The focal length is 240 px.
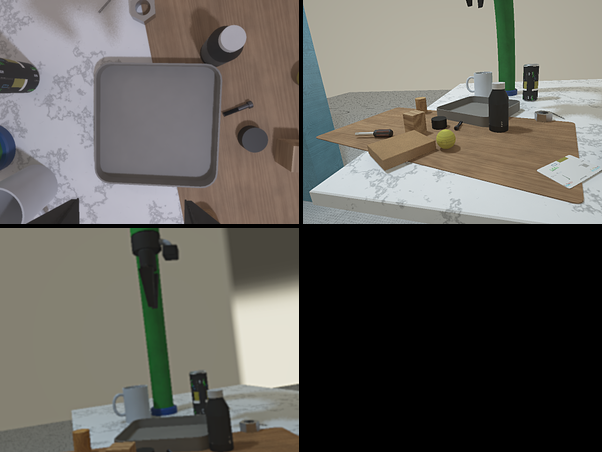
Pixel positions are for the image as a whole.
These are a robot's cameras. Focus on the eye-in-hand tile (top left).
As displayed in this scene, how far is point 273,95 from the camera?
396 millimetres

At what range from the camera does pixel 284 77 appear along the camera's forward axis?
392 mm

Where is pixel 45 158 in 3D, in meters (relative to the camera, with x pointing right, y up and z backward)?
(-0.192, -0.086, -0.436)

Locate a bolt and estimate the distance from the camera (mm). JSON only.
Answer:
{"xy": [239, 108], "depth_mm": 392}

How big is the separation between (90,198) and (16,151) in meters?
0.162

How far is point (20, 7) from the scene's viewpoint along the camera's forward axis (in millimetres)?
414

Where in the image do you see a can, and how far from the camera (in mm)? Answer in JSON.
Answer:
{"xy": [17, 77], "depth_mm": 357}

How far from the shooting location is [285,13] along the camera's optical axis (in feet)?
1.256

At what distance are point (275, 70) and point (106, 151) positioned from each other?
0.318 meters

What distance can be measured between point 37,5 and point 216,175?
421 millimetres

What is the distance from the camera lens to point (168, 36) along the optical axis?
399mm

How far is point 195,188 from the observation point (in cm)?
42.0

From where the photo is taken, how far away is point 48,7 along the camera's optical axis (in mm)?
410

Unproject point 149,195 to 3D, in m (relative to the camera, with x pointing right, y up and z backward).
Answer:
(0.000, -0.152, -0.429)

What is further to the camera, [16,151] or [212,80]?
[16,151]

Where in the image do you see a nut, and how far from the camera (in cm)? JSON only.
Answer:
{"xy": [145, 17], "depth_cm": 37.9}

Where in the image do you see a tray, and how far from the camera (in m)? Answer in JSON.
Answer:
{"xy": [157, 123], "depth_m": 0.411}

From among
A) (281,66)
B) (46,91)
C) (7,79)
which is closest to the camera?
(7,79)

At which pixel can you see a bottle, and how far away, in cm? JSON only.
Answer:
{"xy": [223, 45], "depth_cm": 28.4}

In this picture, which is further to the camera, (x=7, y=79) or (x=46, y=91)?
(x=46, y=91)

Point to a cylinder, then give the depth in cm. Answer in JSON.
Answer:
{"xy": [253, 138], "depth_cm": 38.0}

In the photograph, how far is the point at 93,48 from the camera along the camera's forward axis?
0.412 m

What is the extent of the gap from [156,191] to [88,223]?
5.65 inches
